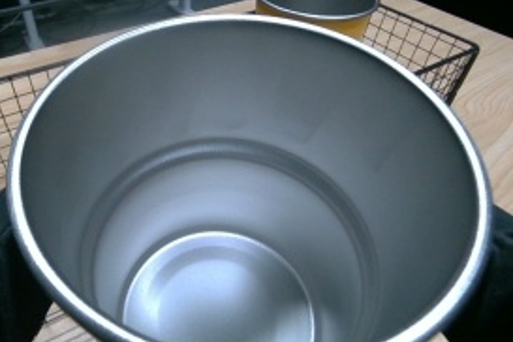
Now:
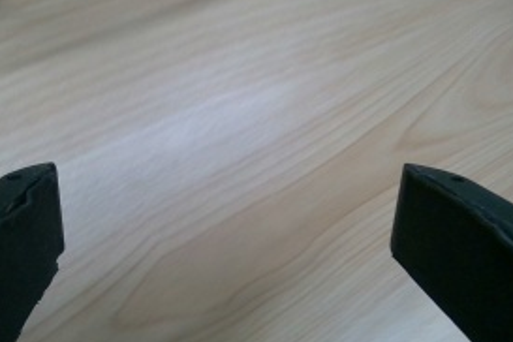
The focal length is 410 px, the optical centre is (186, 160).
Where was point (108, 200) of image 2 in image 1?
out of view
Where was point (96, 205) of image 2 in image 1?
out of view
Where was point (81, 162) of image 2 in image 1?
out of view
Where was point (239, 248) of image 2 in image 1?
out of view
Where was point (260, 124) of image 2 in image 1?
out of view
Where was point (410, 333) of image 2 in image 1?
out of view
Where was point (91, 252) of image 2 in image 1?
out of view
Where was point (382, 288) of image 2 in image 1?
out of view
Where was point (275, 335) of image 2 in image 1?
out of view
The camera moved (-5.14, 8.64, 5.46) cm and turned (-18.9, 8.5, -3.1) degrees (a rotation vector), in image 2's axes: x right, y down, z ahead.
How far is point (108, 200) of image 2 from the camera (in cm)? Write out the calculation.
Same point in image 1: out of view, so can't triangulate
Depth ≈ 13.6 cm
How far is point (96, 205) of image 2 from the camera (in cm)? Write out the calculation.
Same point in image 1: out of view, so can't triangulate
Depth ≈ 13.4 cm
